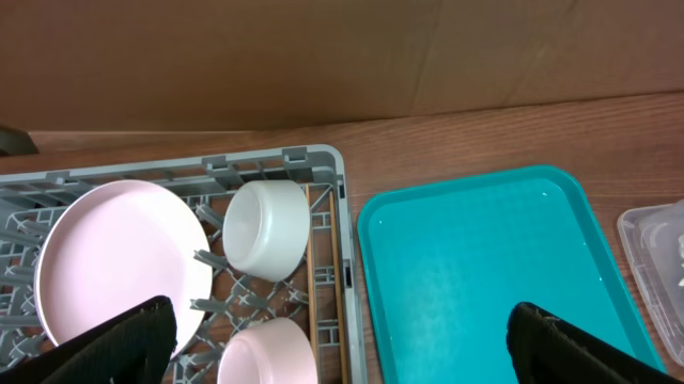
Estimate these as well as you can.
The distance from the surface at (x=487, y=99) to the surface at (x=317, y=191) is 28.0 centimeters.
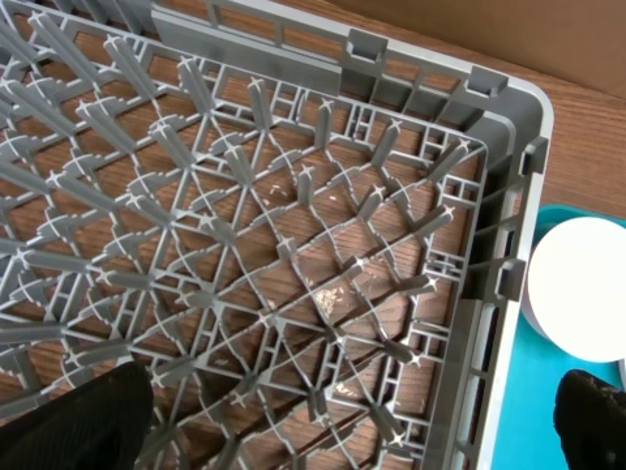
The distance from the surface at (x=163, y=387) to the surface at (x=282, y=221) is 16.4 centimeters.
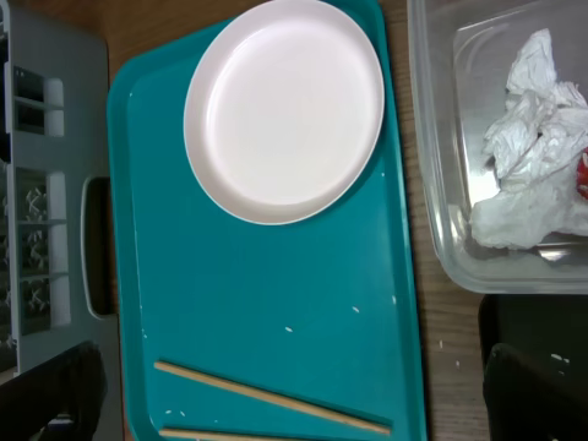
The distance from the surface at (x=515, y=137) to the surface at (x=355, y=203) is 12.6 centimeters.
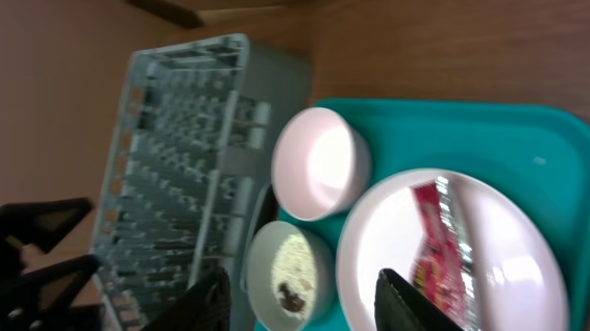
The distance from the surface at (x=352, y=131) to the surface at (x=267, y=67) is 14.5 centimeters.
